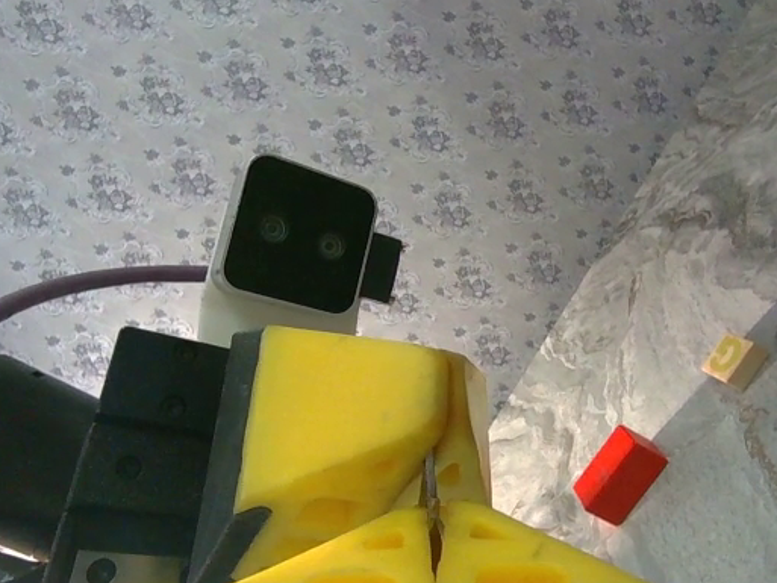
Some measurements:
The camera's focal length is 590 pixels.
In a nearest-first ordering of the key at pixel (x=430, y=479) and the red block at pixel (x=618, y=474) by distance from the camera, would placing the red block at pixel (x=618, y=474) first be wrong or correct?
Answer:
wrong
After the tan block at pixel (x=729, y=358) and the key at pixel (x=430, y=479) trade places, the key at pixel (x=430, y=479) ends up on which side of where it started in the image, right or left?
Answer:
right
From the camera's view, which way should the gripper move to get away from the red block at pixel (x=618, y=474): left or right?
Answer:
left
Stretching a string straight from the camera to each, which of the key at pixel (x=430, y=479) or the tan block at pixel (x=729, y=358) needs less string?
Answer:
the key
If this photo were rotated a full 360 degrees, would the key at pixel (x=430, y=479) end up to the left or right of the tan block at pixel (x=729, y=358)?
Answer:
left
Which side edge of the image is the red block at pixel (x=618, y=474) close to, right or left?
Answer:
right
